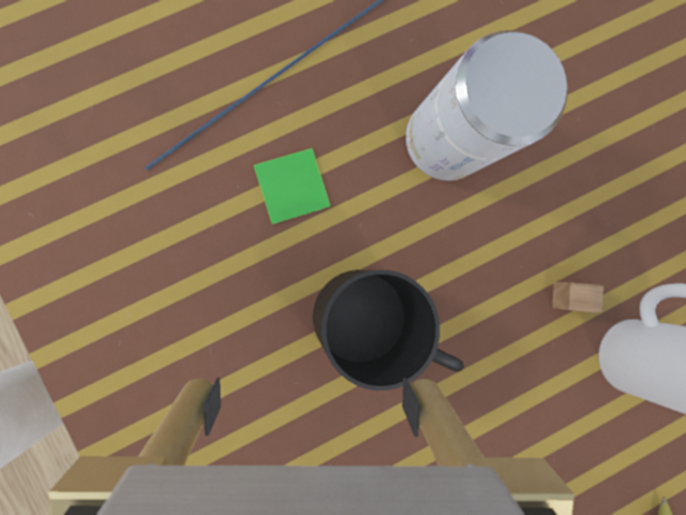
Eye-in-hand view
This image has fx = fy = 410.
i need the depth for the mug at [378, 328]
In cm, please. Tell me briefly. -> 35.3 cm or so.
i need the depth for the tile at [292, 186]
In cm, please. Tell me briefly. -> 34.6 cm or so.
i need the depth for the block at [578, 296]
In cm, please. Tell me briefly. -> 36.1 cm or so.
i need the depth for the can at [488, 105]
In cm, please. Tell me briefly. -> 25.9 cm or so.
